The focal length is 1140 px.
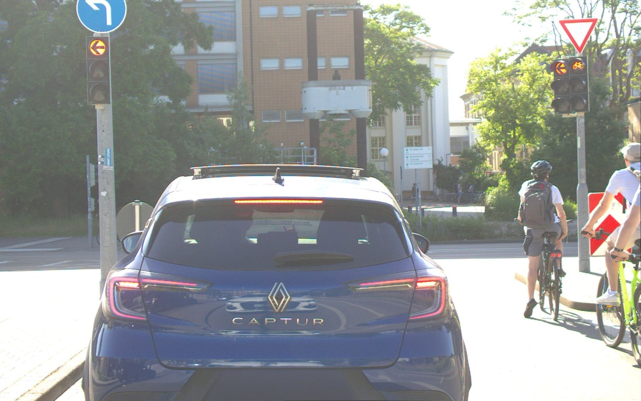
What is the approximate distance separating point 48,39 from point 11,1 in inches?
108

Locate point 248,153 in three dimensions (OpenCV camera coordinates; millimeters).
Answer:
(-2496, -1530, 40981)

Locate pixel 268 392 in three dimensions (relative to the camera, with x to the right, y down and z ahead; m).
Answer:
(-0.21, 0.83, 4.86)

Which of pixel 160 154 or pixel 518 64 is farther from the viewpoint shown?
pixel 518 64

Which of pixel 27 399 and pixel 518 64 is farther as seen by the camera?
pixel 518 64

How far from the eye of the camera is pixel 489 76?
79.0m

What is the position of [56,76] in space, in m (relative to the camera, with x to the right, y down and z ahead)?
(-11.65, -5.33, 50.97)

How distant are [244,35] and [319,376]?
7591 centimetres

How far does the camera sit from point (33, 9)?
50384 mm

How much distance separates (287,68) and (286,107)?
2702mm

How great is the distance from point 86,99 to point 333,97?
1259cm

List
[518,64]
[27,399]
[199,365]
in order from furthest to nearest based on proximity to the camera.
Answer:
[518,64]
[27,399]
[199,365]

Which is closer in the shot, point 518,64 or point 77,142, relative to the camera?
point 77,142

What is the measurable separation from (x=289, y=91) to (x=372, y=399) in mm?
75122

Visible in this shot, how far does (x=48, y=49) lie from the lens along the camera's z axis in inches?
1989

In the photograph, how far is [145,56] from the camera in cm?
5433

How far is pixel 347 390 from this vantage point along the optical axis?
4.76m

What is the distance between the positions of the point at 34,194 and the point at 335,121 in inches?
833

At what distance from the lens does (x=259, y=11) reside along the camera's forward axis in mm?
79413

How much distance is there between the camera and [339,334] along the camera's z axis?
488 cm

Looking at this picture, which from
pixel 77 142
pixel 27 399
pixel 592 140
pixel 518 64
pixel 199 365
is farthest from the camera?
pixel 518 64

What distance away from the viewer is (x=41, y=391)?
7839 millimetres

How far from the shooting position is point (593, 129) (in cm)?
3853
